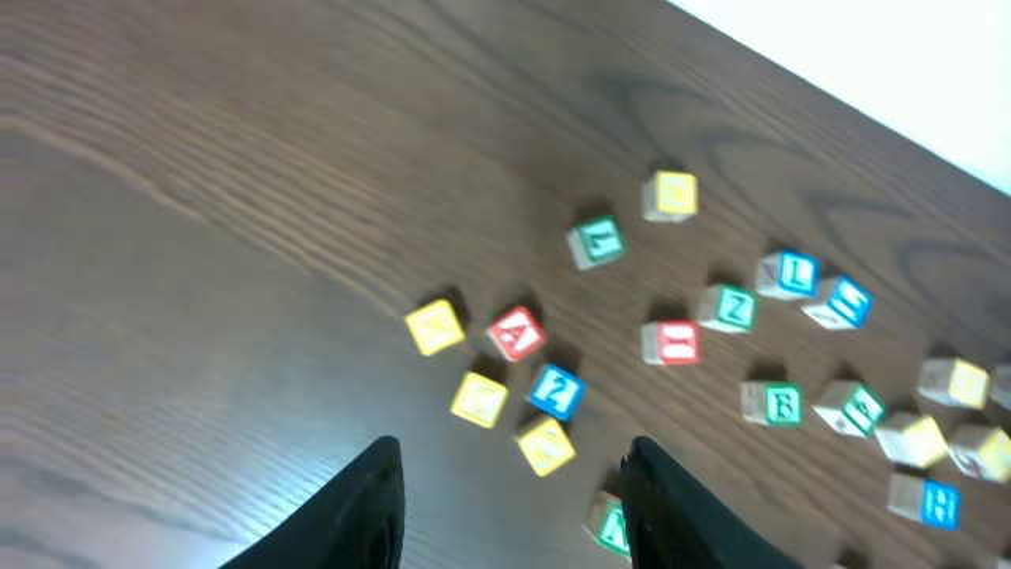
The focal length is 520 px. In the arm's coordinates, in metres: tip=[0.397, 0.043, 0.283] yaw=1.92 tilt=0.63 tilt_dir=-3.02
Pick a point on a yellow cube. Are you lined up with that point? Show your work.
Yellow cube: pixel (482, 394)
Where the gripper would land if lowered straight down: (441, 390)
Gap right in the picture ≈ 0.026 m
Gap up in the picture ≈ -0.001 m
Picture right, in the arm's axes = (cos(yaw), sin(yaw)) = (cos(1.92), sin(1.92)) = (-0.342, 0.940)
Picture up, in the arm's axes = (-sin(yaw), cos(yaw)) = (-0.940, -0.342)
Move = gap right × picture right + gap up × picture up = 0.026 × (-0.342, 0.940) + (-0.001) × (-0.940, -0.342) = (-0.008, 0.025) m
New position = tip + move = (0.397, 0.043) + (-0.008, 0.025) = (0.389, 0.068) m
Length of the move = √((-0.008)² + 0.025²) = 0.026 m
Lined up (within 0.02 m)? 0.026 ≥ 0.02, so no
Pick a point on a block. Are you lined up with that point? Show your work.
Block: pixel (542, 440)
Where the gripper would land if lowered straight down: (441, 390)
Gap right in the picture ≈ 0.069 m
Gap up in the picture ≈ -0.033 m
Picture right, in the arm's axes = (cos(yaw), sin(yaw)) = (cos(1.92), sin(1.92)) = (-0.342, 0.940)
Picture up, in the arm's axes = (-sin(yaw), cos(yaw)) = (-0.940, -0.342)
Move = gap right × picture right + gap up × picture up = 0.069 × (-0.342, 0.940) + (-0.033) × (-0.940, -0.342) = (0.007, 0.076) m
New position = tip + move = (0.397, 0.043) + (0.007, 0.076) = (0.404, 0.119) m
Length of the move = √(0.007² + 0.076²) = 0.076 m
Lined up (within 0.02 m)? 0.076 ≥ 0.02, so no
